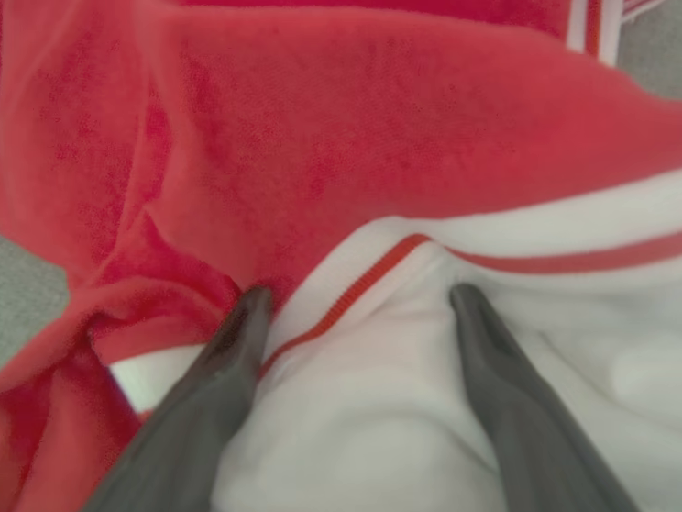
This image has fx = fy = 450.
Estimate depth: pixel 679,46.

4.2 inches

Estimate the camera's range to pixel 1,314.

4.2 inches

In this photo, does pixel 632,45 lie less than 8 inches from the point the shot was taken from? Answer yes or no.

Yes

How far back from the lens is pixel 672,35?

4.3 inches

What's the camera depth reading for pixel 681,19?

4.3 inches

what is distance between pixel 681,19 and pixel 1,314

7.3 inches

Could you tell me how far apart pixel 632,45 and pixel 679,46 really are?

0.4 inches

